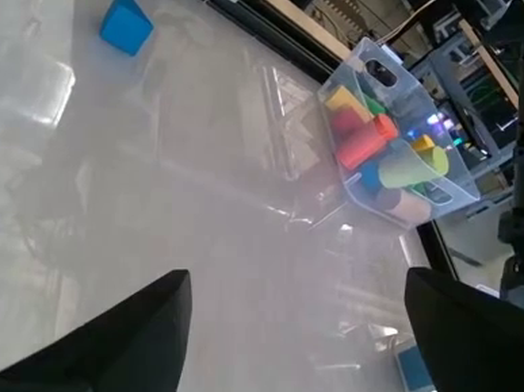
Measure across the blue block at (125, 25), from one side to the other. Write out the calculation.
Real span ≈ 3.2 cm
Edge pixels: (114, 44), (137, 6)
Apparent span = √((137 - 114)² + (44 - 6)²) = 44 px
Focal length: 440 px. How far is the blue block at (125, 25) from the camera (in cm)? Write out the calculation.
Distance = focal length × real span / apparent span = 440 × 3.2 / 44 = 32.0 cm
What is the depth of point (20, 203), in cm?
21.3
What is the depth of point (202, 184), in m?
0.312
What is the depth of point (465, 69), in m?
3.466
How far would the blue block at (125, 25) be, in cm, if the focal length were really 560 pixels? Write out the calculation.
Distance = focal length × real span / apparent span = 560 × 3.2 / 44 = 40.7 cm
